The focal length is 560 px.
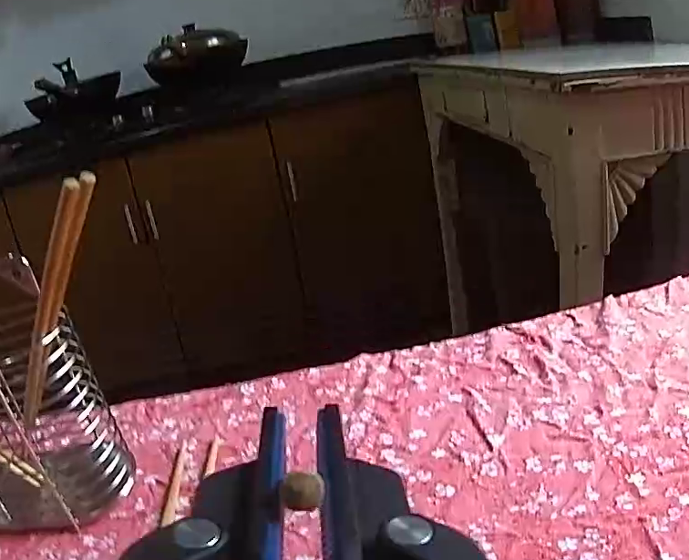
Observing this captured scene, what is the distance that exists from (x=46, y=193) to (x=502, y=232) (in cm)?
115.2

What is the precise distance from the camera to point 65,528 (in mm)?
315

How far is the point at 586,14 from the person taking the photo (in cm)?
158.0

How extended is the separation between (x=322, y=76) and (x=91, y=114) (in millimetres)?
795

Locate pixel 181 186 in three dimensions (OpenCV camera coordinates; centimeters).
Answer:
(-42.1, -24.6, 140.3)

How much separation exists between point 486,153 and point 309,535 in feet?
3.999

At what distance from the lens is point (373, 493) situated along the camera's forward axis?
0.299 ft

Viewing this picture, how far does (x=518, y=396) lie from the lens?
1.276 feet

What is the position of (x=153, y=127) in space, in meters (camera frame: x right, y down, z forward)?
(-0.494, -0.401, 1.369)

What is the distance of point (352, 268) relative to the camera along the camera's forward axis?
1568mm

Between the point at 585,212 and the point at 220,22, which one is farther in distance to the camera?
the point at 220,22

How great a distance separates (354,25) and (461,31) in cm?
37.9

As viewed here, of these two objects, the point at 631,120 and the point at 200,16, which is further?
the point at 200,16

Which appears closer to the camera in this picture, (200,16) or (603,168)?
(603,168)

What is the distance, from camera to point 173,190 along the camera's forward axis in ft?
4.605

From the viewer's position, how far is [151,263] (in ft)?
4.810

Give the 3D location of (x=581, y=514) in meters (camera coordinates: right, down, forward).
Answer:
(0.136, 0.131, 0.277)

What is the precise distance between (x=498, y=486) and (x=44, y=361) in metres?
0.276

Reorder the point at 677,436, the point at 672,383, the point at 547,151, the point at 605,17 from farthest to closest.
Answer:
the point at 605,17
the point at 547,151
the point at 672,383
the point at 677,436

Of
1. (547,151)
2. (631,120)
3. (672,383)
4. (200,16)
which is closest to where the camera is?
(672,383)

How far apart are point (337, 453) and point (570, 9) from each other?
73.99 inches

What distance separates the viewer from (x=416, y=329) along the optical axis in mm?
1684

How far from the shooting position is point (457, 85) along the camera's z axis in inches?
41.38
